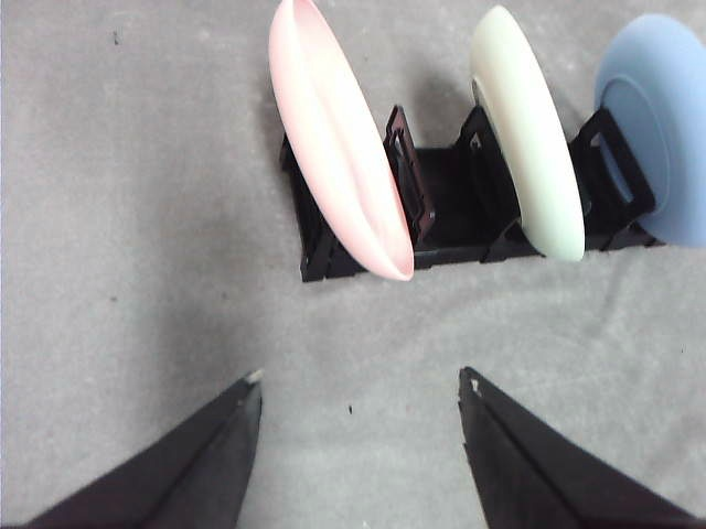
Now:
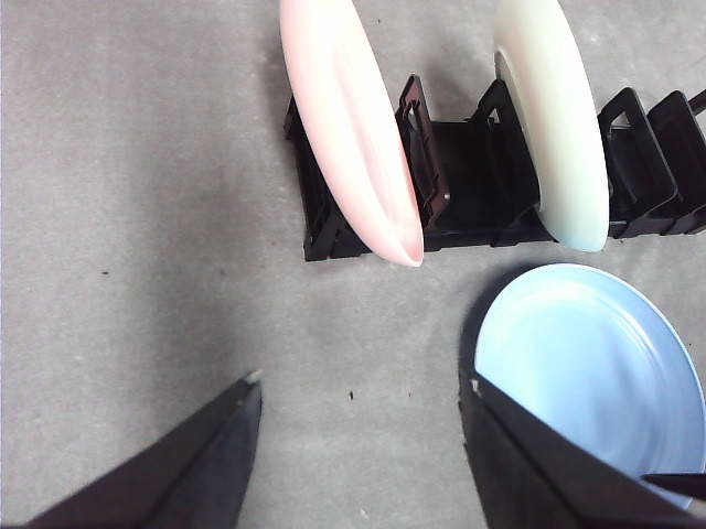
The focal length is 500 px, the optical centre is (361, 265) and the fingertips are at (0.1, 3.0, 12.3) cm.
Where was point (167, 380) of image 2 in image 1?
[173, 399]
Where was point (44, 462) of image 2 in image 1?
[57, 480]
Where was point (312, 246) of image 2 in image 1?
[308, 266]
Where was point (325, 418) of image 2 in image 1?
[326, 432]
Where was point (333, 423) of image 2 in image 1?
[333, 437]
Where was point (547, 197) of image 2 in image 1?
[527, 212]
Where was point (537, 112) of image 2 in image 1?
[511, 134]
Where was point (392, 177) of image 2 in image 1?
[379, 199]
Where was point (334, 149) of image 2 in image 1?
[322, 171]
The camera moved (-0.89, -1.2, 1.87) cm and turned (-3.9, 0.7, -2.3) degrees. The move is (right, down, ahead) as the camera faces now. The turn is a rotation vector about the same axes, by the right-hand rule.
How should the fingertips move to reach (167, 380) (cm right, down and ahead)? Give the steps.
Match in image 1: (173, 399)
Lens distortion: small
Corrected for the turn = (173, 399) rotated by (3.9, -0.7, 2.3) degrees = (164, 356)
Parallax in y = 356 - 380 = -24 px
Pixels from centre = 356 - 265 = 91 px
Depth = (focal length * move down - pixels from centre * move ahead) / parallax = (500 * (-1.2) - 91 * 1.87) / (-24) = (-600 - 170.17) / (-24) = -770.17 / (-24) = 32.1 cm
Right of the camera = (x - centre x) * depth / focal length = (167 - 361) * 32.1 / 500 = -12.5 cm
Down from the camera = (y - centre y) * depth / focal length = (380 - 265) * 32.1 / 500 = 7.4 cm
Offset = (right, down, depth) - fingertips = (-12.5, 7.4, 32.1) - (0.1, 3.0, 12.3) = (-12.6, 4.4, 19.8) cm
Between the fingers? no
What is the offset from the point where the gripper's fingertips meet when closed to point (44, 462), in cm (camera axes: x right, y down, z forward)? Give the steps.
Match in image 1: (57, 480)
Lens distortion: small
Corrected for the turn = (57, 480) rotated by (3.9, -0.7, 2.3) degrees = (49, 430)
Parallax in y = 430 - 462 = -32 px
Pixels from centre = 430 - 265 = 165 px
Depth = (focal length * move down - pixels from centre * move ahead) / parallax = (500 * (-1.2) - 165 * 1.87) / (-32) = (-600 - 308.55) / (-32) = -908.55 / (-32) = 28.4 cm
Right of the camera = (x - centre x) * depth / focal length = (44 - 361) * 28.4 / 500 = -18.0 cm
Down from the camera = (y - centre y) * depth / focal length = (462 - 265) * 28.4 / 500 = 11.2 cm
Offset = (right, down, depth) - fingertips = (-18.0, 11.2, 28.4) - (0.1, 3.0, 12.3) = (-18.1, 8.2, 16.1) cm
Between the fingers? no
